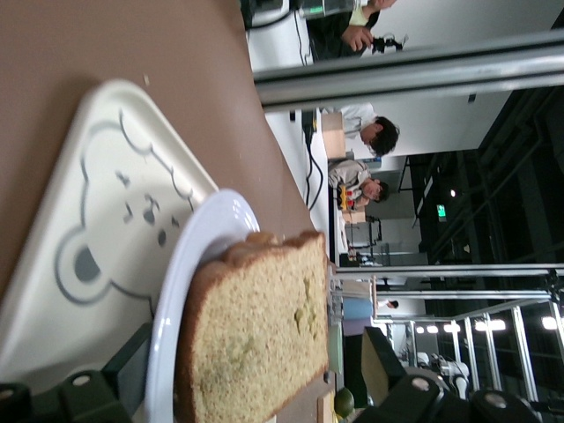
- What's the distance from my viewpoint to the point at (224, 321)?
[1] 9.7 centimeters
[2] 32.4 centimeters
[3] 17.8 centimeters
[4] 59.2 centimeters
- 3
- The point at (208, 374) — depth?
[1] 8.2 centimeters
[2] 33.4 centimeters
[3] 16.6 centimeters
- 3
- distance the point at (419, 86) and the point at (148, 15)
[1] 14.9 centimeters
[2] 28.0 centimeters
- 2
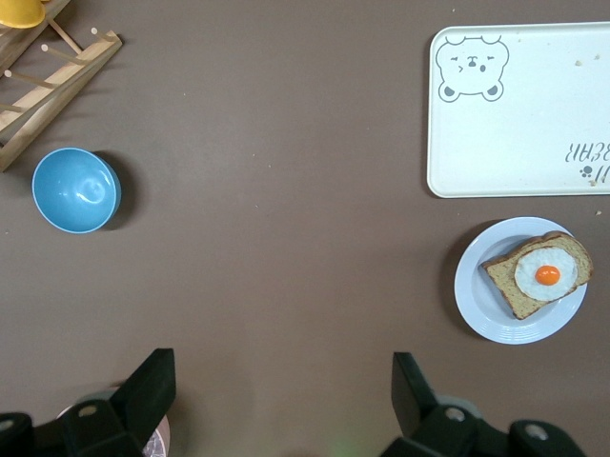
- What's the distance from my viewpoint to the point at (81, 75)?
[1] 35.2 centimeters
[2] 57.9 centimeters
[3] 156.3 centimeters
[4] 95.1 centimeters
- 2
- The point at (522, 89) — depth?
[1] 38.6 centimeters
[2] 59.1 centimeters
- 2
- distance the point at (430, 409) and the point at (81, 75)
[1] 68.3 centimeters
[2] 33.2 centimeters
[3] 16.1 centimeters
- 1
